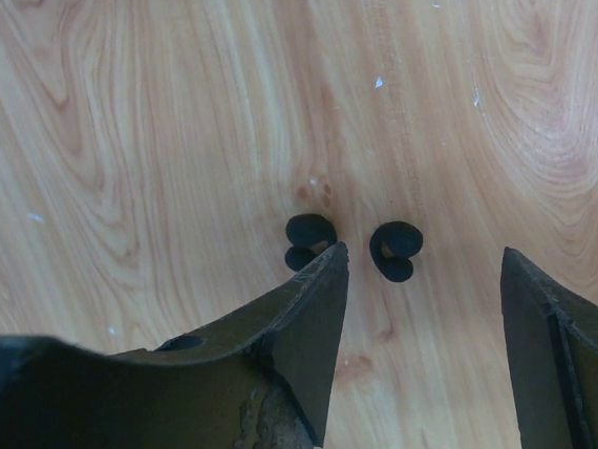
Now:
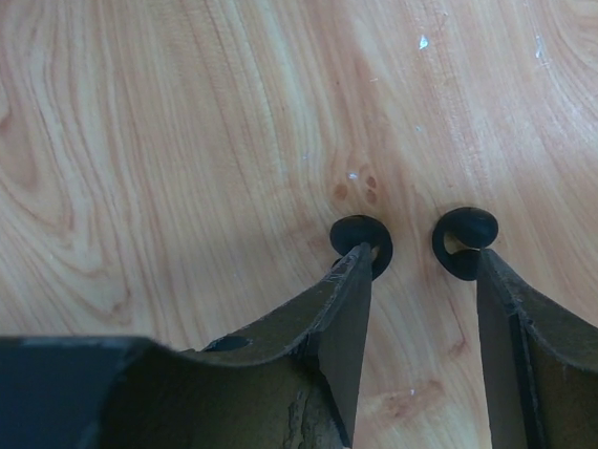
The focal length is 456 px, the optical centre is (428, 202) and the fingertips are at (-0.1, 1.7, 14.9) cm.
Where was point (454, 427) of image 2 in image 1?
[379, 399]
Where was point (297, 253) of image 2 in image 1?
[264, 235]
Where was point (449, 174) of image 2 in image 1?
[391, 192]
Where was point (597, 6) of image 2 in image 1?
[532, 69]
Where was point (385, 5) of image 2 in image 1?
[350, 49]
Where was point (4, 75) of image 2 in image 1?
[66, 70]
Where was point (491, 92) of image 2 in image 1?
[432, 130]
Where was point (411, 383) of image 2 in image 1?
[346, 355]
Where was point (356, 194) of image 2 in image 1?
[314, 197]
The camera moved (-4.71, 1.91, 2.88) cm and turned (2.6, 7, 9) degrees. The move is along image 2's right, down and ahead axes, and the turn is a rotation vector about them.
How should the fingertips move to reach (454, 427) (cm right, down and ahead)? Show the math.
In image 1: (379, 399)
Lens distortion: small
Without the rotation = (379, 399) rotated by (-2.6, -7, -9) degrees = (355, 438)
Disparity in x = 355 - 454 = -99 px
Pixels from centre = 355 - 428 = -73 px
Depth = (focal length · move right - pixels from centre · move ahead) / disparity = (456 · (-4.71) - (-73) · 2.88) / (-99) = (-2147.76 - (-210.24)) / (-99) = -1937.52 / (-99) = 19.6 cm
Right of the camera = (x - centre x) · depth / focal length = (454 - 428) · 19.6 / 456 = 1.1 cm
Down from the camera = (y - centre y) · depth / focal length = (427 - 202) · 19.6 / 456 = 9.7 cm
From the fingertips = (right, down, depth) - fingertips = (1.1, 9.7, 19.6) - (-0.1, 1.7, 14.9) = (1.2, 8.0, 4.7) cm
Would closing now pinch that exact spot? no
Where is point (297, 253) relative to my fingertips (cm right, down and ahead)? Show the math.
In image 1: (264, 235)
Lens distortion: small
Without the rotation = (264, 235) rotated by (-2.6, -7, -9) degrees = (206, 289)
Disparity in x = 206 - 297 = -91 px
Pixels from centre = 206 - 428 = -222 px
Depth = (focal length · move right - pixels from centre · move ahead) / disparity = (456 · (-4.71) - (-222) · 2.88) / (-91) = (-2147.76 - (-639.36)) / (-91) = -1508.4 / (-91) = 16.6 cm
Right of the camera = (x - centre x) · depth / focal length = (297 - 428) · 16.6 / 456 = -4.8 cm
Down from the camera = (y - centre y) · depth / focal length = (253 - 202) · 16.6 / 456 = 1.9 cm
From the fingertips = (right, down, depth) - fingertips = (-4.8, 1.9, 16.6) - (-0.1, 1.7, 14.9) = (-4.7, 0.2, 1.7) cm
Would closing now pinch that exact spot? maybe
